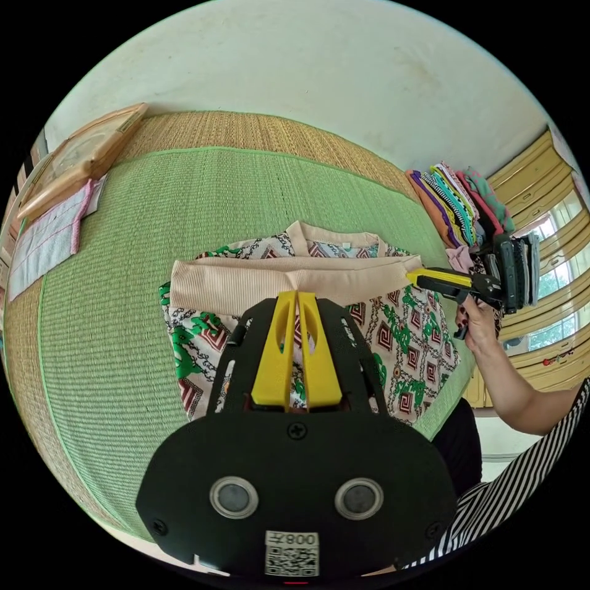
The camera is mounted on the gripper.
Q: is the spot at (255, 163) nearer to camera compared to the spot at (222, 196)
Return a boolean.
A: false
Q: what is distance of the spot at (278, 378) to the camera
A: 0.069 m.
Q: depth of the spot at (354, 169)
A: That's 0.458 m.
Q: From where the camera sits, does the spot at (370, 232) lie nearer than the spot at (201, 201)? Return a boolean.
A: false
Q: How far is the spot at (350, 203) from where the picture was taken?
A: It's about 0.375 m away.
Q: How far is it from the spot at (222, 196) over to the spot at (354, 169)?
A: About 0.445 m, straight-line.
